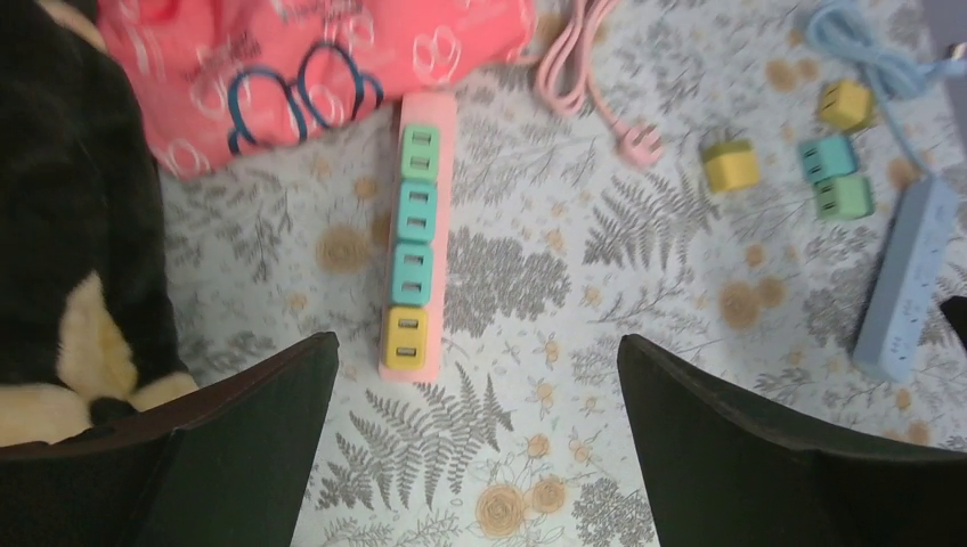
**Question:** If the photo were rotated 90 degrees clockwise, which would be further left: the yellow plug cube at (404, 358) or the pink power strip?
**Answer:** the yellow plug cube

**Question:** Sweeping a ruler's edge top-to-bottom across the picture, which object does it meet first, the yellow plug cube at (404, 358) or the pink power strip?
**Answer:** the pink power strip

